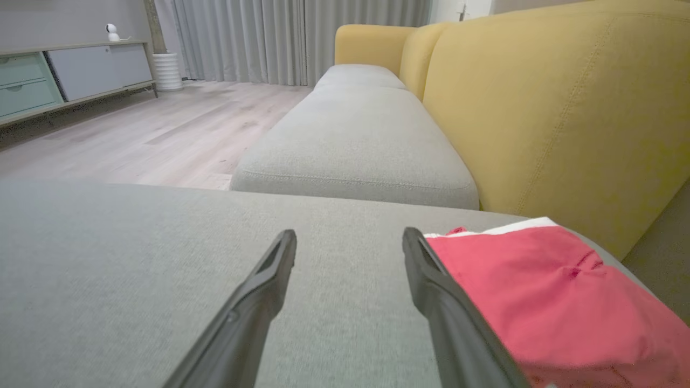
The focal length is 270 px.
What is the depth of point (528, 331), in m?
0.16
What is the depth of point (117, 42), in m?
2.02
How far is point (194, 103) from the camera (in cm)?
243.7
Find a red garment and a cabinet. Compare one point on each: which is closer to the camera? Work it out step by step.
Red garment: pixel (544, 301), depth ≈ 18.5 cm
Cabinet: pixel (65, 75), depth ≈ 167.6 cm
Depths: 18.5 < 167.6
Answer: red garment
